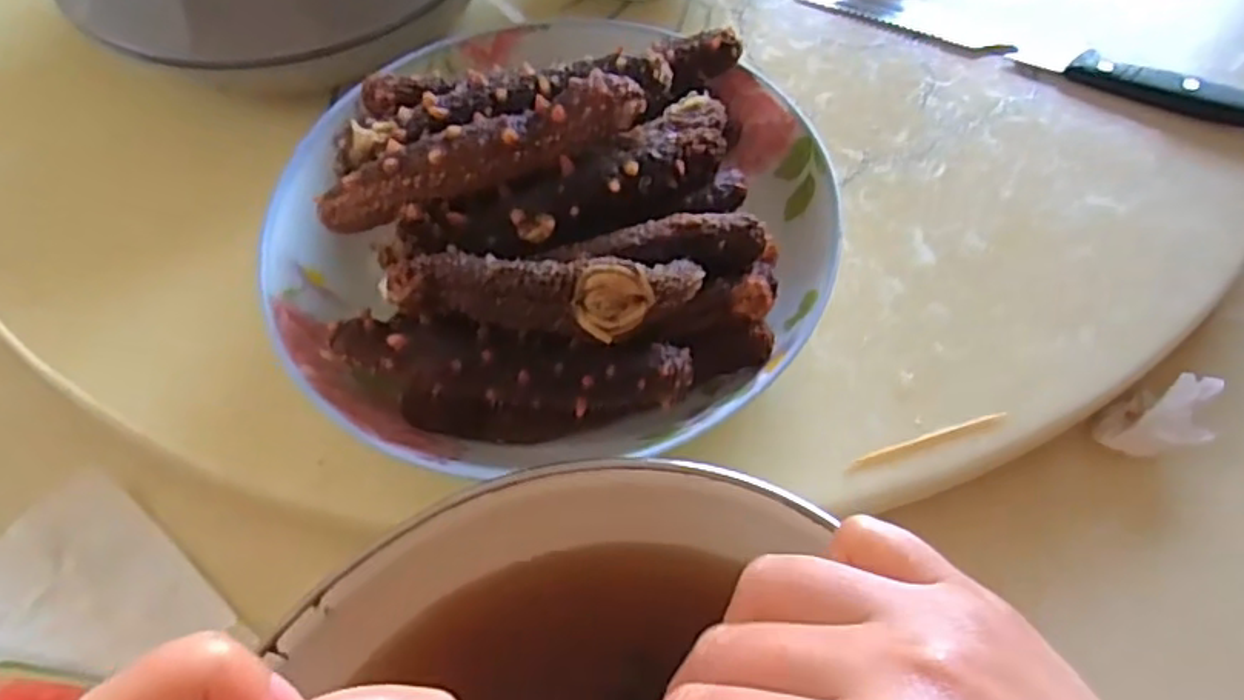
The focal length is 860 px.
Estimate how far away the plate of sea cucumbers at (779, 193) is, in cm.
30.1
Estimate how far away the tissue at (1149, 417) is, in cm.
32.7
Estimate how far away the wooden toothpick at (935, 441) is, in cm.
30.0
